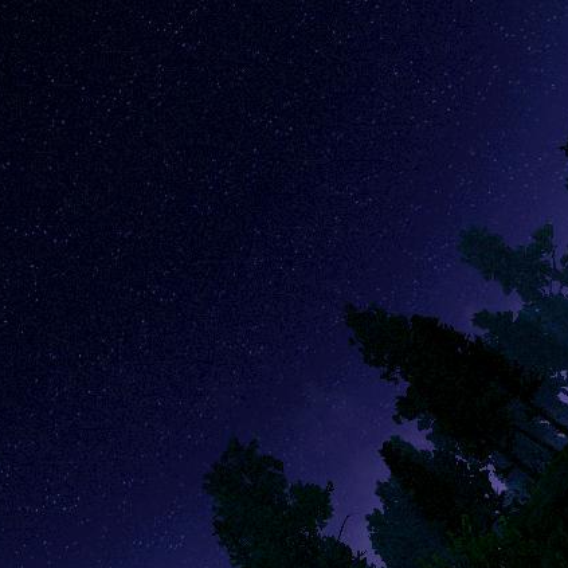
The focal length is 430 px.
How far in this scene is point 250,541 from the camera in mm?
70617

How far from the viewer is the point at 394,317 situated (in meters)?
70.9

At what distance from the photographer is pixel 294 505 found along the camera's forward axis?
67.3 metres

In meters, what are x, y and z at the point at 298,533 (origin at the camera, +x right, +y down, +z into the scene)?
(2.72, 42.17, 69.11)

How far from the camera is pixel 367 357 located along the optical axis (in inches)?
2711

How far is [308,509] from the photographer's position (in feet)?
235

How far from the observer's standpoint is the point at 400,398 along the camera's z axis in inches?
2540

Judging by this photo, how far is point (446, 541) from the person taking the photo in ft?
239

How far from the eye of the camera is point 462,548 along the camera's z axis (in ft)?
39.0

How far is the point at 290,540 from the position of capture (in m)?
73.5
